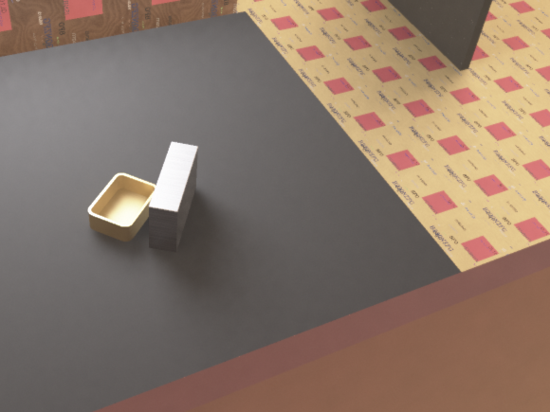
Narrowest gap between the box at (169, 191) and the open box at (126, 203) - 0.009 m
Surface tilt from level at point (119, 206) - 0°
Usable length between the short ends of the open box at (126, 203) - 0.086 m
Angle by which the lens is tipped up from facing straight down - 45°
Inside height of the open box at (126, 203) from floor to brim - 0.028 m
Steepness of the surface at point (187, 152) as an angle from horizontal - 0°
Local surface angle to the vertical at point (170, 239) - 0°
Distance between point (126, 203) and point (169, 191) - 0.115 m
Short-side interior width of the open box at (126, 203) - 0.060 m
